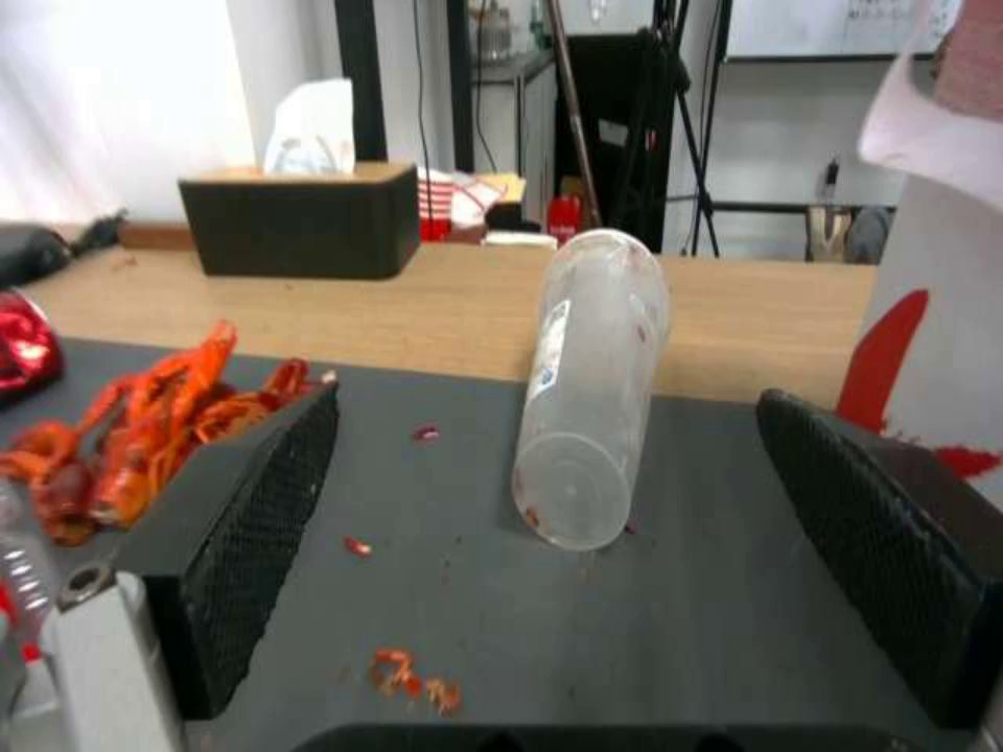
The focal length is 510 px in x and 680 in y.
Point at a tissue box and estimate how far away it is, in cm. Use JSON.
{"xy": [259, 226], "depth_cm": 52.2}
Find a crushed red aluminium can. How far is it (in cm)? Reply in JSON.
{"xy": [29, 346], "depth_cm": 36.9}
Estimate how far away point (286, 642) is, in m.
0.224
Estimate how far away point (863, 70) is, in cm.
211.2
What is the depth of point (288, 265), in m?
0.536
